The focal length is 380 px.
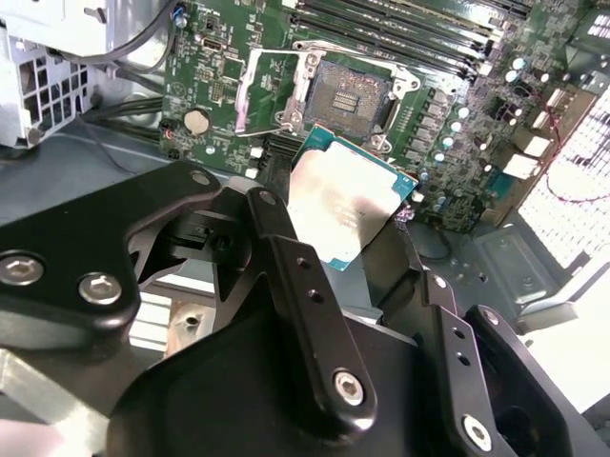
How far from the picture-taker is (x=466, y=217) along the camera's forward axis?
0.365 meters

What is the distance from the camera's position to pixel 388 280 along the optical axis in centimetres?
13.0

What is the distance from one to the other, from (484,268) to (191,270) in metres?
0.223

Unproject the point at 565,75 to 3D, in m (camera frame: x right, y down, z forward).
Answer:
(0.195, -0.113, 0.278)

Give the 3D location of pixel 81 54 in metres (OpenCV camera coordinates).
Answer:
(-0.126, -0.097, 0.211)

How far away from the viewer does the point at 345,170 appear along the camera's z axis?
141mm

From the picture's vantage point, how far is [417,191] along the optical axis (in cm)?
33.4

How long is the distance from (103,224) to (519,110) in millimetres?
315

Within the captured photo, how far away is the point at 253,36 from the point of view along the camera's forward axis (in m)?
0.279

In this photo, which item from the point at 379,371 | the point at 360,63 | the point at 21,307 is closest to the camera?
the point at 21,307

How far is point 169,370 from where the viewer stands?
6.0 cm

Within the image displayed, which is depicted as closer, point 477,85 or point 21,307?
point 21,307

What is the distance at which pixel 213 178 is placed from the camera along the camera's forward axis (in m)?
0.109

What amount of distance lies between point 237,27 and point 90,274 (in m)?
0.261

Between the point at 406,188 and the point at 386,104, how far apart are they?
18.3 cm

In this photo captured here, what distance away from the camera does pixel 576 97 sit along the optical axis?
278 millimetres

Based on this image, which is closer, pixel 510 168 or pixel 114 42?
pixel 114 42

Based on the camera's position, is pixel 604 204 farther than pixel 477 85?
No

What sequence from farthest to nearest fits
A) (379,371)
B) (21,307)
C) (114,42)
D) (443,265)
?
(443,265)
(114,42)
(379,371)
(21,307)

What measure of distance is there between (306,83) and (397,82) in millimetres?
71

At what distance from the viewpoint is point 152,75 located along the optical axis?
311 mm

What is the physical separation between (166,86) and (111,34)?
90mm

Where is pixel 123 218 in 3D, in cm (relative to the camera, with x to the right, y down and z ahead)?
(-3.8, -0.2, 8.0)
